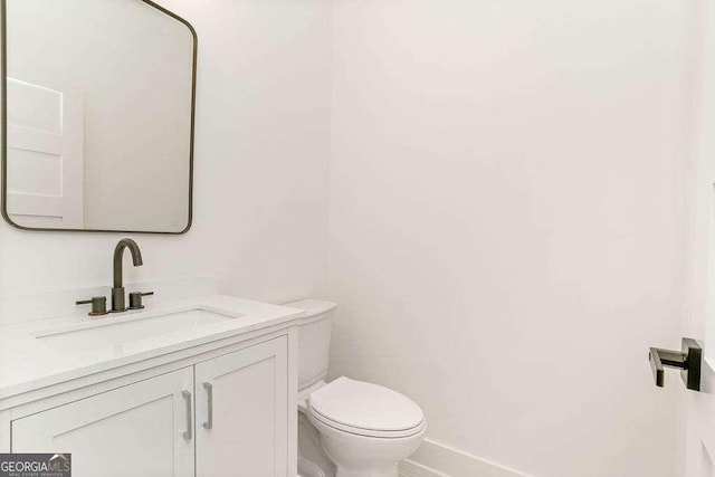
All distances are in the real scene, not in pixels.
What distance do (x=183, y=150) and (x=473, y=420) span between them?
1.67 metres

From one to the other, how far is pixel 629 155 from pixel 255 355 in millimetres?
1458

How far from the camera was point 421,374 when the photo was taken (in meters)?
1.79

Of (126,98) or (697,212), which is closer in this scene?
(697,212)

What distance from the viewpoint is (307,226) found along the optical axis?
1.93 meters

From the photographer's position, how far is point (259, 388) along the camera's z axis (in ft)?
3.46

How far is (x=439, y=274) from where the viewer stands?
1.73 meters

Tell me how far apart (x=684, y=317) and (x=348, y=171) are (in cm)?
152

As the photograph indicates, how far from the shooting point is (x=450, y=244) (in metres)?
1.70

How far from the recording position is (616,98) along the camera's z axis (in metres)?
1.35

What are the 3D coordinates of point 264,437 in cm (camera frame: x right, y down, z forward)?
(-28, 59, 108)

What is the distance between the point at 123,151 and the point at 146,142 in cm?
9

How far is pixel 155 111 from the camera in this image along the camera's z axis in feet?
4.20

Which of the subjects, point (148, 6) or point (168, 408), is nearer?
point (168, 408)

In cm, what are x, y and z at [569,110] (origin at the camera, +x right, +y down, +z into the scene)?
(83, -50, 143)

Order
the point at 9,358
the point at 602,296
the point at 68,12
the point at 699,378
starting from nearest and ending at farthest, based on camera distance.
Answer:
the point at 699,378
the point at 9,358
the point at 68,12
the point at 602,296

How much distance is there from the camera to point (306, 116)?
6.23 ft

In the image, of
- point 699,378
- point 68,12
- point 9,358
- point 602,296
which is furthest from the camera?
point 602,296

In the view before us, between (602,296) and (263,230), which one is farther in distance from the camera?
(263,230)

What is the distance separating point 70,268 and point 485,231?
1.51 m

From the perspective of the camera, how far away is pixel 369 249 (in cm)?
193

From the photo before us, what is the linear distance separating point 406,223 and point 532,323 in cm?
71

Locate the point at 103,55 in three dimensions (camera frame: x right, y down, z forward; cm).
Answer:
(-80, -58, 115)
